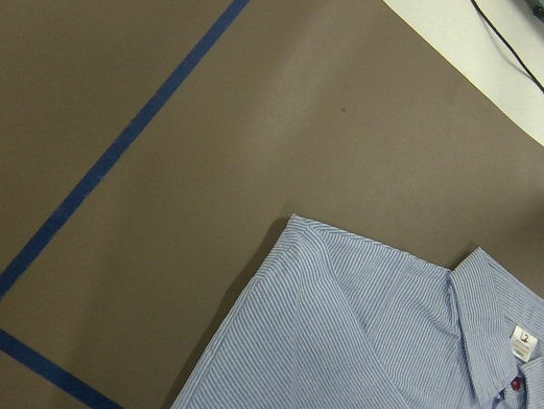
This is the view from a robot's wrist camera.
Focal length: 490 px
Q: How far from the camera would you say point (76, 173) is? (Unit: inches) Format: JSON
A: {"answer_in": 12.7}
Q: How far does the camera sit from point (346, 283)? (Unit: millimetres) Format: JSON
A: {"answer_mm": 382}
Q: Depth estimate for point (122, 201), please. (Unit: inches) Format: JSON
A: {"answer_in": 13.0}
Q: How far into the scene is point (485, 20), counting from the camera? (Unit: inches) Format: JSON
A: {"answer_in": 25.3}
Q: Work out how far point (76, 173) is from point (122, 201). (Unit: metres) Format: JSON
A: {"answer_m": 0.035}
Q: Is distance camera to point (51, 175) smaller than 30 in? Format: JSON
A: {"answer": true}
